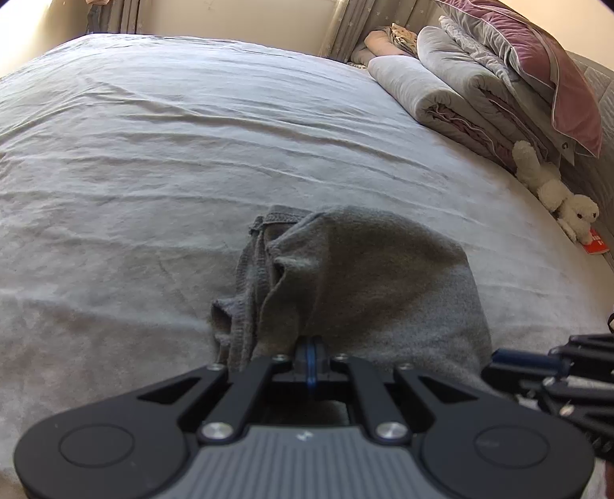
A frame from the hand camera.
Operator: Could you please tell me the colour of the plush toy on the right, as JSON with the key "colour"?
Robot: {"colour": "white"}
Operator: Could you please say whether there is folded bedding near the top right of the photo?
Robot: Yes, there is.
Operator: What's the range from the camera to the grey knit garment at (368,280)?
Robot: It's 7 inches away.
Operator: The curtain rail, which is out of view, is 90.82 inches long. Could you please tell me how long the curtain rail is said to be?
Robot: 90.82 inches
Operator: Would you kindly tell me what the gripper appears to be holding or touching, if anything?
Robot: A folded grey cloth item, it appears.
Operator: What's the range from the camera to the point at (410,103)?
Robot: The point at (410,103) sits about 27 inches away.
